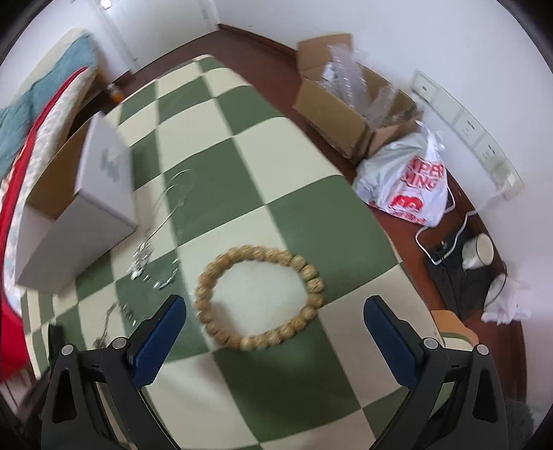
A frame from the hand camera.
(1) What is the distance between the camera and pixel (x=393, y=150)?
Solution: Close to 48.7cm.
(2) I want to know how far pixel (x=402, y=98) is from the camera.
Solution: Roughly 49.7cm from the viewpoint.
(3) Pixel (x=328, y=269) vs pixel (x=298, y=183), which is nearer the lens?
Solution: Pixel (x=328, y=269) sits closer.
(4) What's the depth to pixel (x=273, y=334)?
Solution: It's 11.8cm away.
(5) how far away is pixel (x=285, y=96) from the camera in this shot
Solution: I'd estimate 83.8cm.
